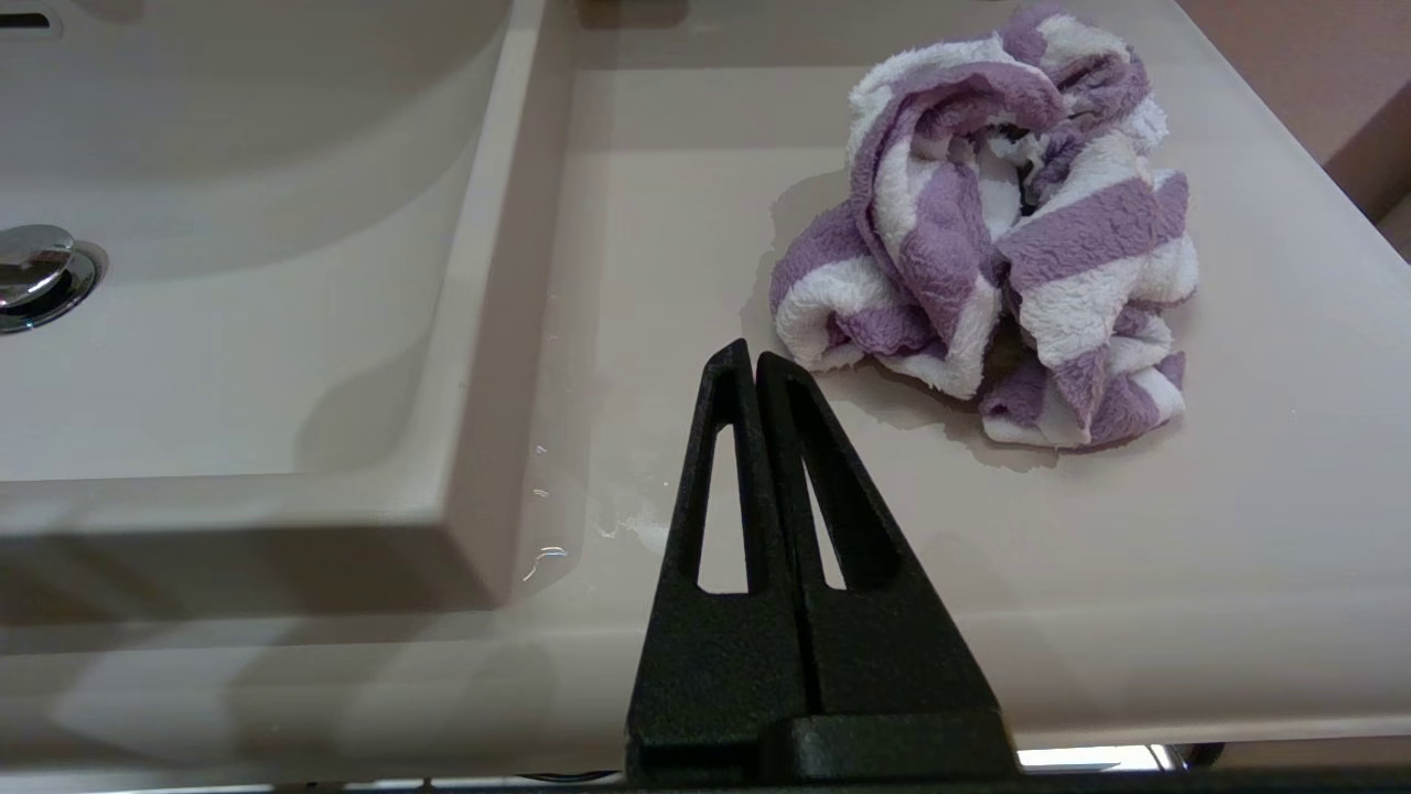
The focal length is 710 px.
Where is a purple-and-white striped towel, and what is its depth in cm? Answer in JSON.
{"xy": [991, 244], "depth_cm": 24.2}
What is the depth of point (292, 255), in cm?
37.0
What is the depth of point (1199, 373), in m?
0.260
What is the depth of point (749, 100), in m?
0.366
